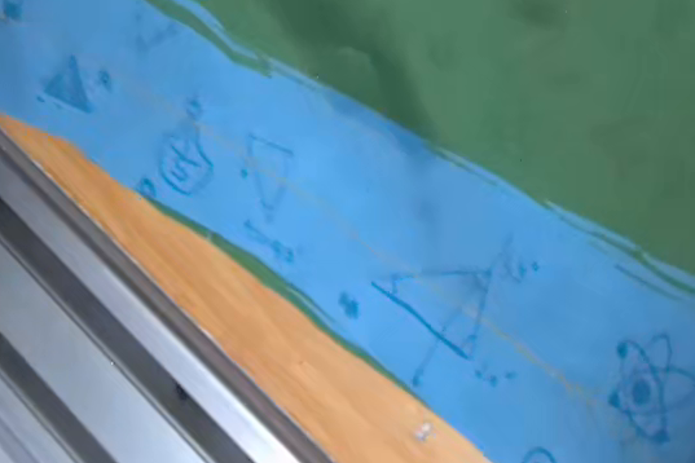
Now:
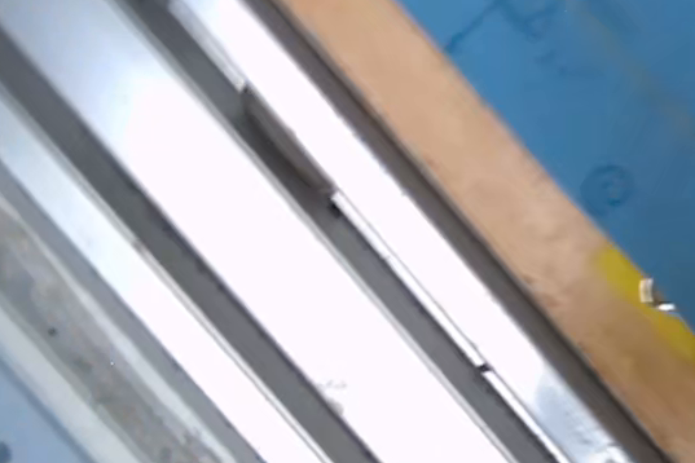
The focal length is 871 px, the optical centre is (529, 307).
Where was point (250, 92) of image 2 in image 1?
out of view
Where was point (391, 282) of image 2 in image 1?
out of view
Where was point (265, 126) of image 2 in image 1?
out of view
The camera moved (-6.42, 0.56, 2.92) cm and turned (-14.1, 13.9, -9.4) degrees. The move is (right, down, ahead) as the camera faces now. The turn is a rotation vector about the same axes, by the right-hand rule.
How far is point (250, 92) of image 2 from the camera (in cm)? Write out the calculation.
Match in image 1: out of view, so can't triangulate
Depth by eye ≈ 15.2 cm
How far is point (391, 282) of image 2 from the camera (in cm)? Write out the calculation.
Match in image 1: out of view, so can't triangulate
Depth by eye ≈ 15.6 cm
